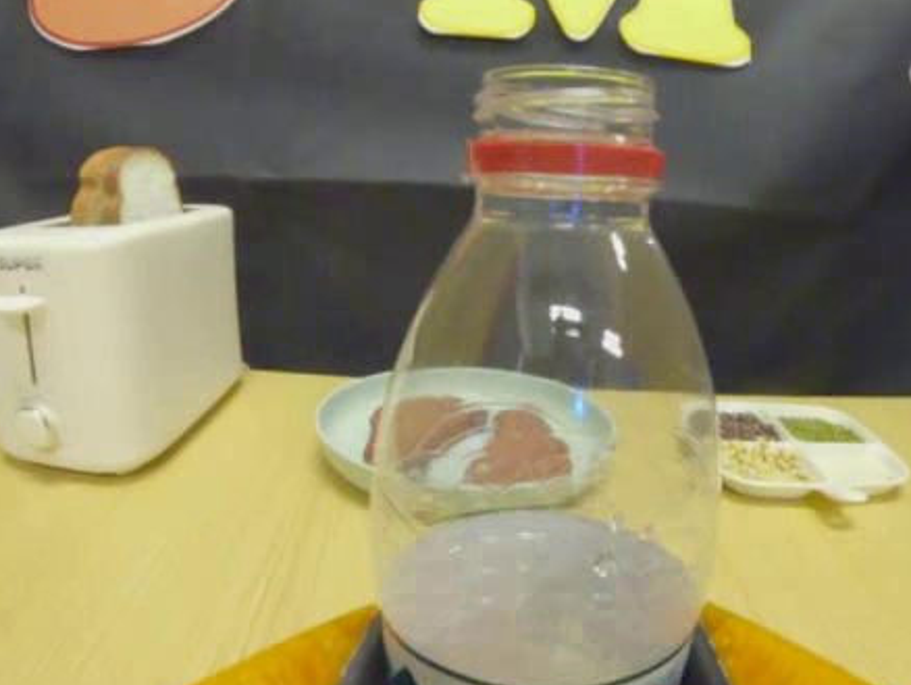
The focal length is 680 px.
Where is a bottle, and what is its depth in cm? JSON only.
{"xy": [548, 417], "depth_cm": 9.5}
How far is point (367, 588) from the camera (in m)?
0.297
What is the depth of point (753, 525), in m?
0.377
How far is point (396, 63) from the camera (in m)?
0.572
